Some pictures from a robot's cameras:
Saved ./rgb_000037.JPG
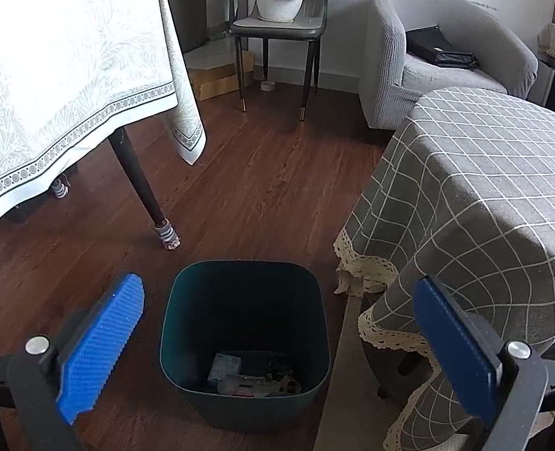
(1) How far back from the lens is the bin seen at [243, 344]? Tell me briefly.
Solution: I'd say 0.688 m.
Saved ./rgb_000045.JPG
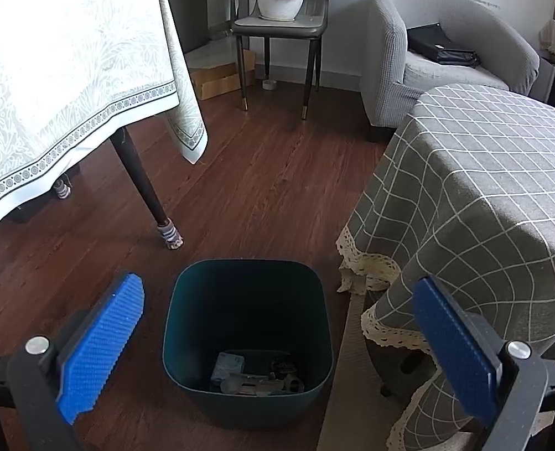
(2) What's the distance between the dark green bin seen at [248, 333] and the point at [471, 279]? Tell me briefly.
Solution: About 0.476 m apart.
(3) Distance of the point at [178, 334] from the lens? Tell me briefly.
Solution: 0.484 m from the camera.
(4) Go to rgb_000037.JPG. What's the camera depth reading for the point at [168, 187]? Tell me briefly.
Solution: Around 1.128 m.
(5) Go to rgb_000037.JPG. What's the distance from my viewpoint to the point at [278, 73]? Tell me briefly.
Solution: It's 1.860 m away.
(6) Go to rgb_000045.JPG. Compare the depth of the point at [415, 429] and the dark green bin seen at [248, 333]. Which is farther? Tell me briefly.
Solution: The dark green bin seen at [248, 333] is further.
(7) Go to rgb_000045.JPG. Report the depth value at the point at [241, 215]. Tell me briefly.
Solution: Around 1.034 m.
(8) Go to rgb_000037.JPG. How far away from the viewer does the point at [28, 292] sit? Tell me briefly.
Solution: Maybe 0.753 m.
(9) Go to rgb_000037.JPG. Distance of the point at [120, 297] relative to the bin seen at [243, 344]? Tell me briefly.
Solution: 0.630 m or so.
